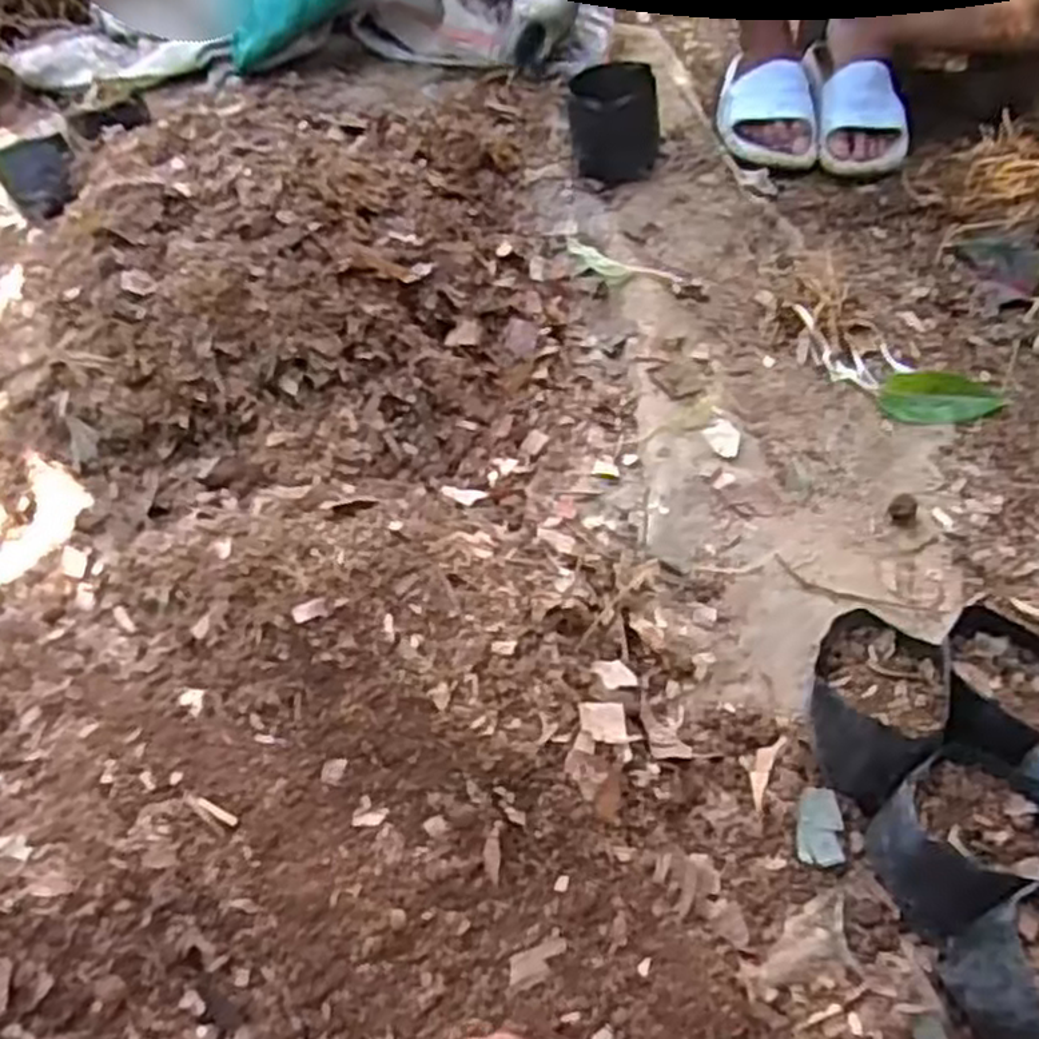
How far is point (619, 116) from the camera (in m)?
1.187
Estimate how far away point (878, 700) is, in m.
0.660
